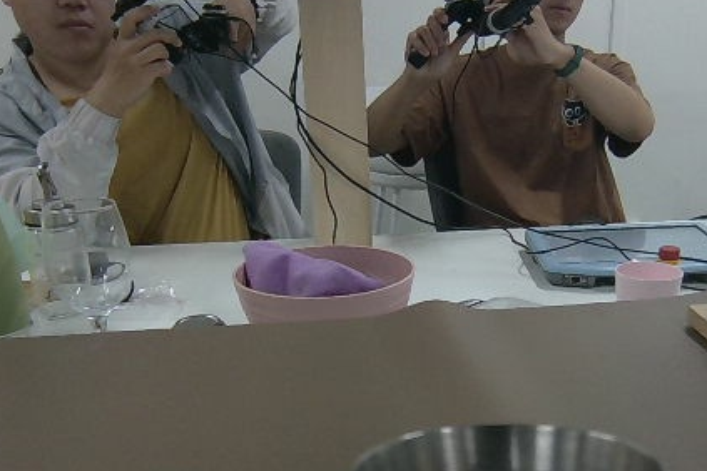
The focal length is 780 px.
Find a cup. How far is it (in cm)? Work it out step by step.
Position in the image: (637, 278)
Edges: (615, 280), (681, 280)
Apparent size = 681 - 615 = 66 px
Physical size ≈ 7.0 cm
Distance from the camera = focal length * physical size / apparent size = 780 * 7.0 / 66 = 82.7 cm
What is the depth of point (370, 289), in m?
0.81
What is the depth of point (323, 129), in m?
1.20
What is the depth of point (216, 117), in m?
1.51
